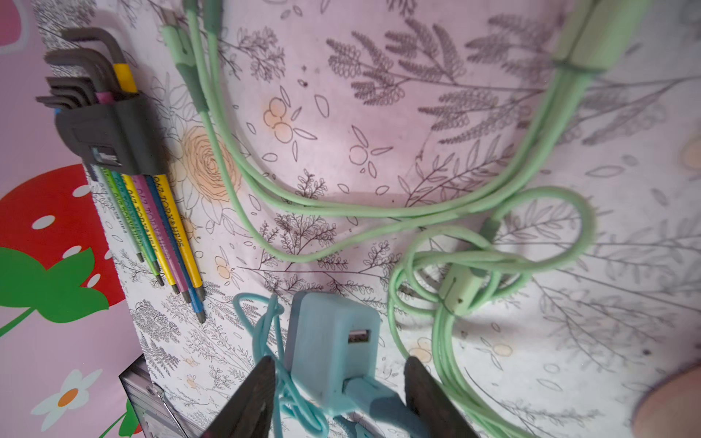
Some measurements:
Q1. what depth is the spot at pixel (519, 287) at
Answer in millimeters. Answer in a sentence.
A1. The z-distance from the camera to the spot at pixel (519, 287) is 98 mm.

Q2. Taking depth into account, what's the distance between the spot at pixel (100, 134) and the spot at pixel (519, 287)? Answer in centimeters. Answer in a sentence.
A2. The actual distance between the spot at pixel (100, 134) and the spot at pixel (519, 287) is close to 19.8 cm.

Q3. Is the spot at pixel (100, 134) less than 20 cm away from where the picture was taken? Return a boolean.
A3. True

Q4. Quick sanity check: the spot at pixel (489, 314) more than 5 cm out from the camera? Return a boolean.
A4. True

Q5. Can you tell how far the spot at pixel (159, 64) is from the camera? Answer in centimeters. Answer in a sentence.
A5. Looking through the camera, the spot at pixel (159, 64) is about 11.3 cm away.

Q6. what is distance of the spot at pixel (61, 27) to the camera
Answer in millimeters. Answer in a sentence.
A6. Measured from the camera, the spot at pixel (61, 27) is 121 mm away.

